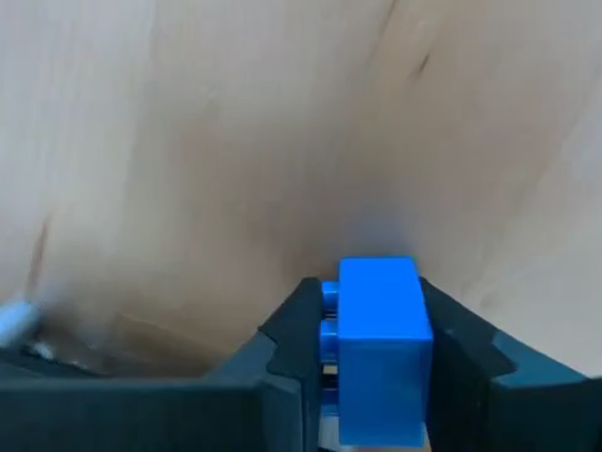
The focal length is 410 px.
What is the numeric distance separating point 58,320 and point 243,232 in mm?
66

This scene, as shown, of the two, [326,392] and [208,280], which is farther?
[208,280]

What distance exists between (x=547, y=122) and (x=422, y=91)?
0.098ft

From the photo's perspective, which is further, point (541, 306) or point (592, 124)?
point (541, 306)

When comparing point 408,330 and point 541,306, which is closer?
point 408,330

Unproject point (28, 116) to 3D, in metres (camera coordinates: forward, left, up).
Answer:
(0.099, 0.064, 0.026)

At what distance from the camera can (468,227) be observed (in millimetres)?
101

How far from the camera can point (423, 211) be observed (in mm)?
100

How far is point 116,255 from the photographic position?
0.373 feet

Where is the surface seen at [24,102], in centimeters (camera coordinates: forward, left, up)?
(9.8, 6.4, 2.9)

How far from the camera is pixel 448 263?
0.106 metres

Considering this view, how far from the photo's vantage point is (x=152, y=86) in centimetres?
9.4

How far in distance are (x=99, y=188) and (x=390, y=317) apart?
7.8cm

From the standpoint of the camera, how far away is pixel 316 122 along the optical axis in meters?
0.094

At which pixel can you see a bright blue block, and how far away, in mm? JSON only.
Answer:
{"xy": [383, 339], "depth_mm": 76}

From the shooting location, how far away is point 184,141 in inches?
3.87

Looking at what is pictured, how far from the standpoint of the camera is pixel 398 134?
0.305 ft

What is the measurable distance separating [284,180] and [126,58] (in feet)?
0.143
